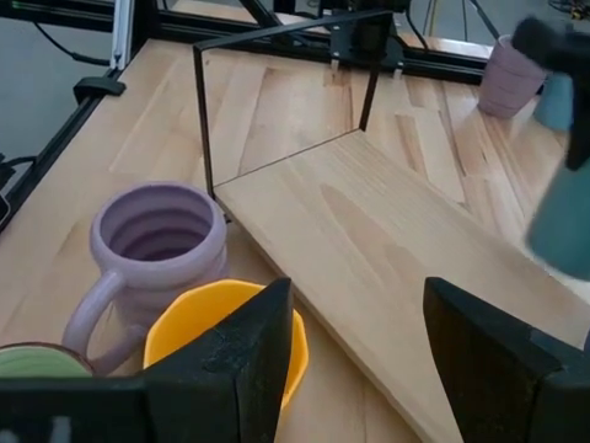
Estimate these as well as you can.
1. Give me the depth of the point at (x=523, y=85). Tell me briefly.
Roughly 57.3 cm.
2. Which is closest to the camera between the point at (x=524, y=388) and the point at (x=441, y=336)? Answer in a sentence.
Pretty sure it's the point at (x=524, y=388).
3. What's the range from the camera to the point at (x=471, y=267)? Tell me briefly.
34.5 cm from the camera.
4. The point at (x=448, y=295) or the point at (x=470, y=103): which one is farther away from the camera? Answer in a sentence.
I think the point at (x=470, y=103).
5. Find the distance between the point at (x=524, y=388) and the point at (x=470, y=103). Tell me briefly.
Close to 67.0 cm.
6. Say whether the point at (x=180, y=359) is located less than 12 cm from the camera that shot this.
Yes.
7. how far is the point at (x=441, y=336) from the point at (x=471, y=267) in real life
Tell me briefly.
approx 28.4 cm
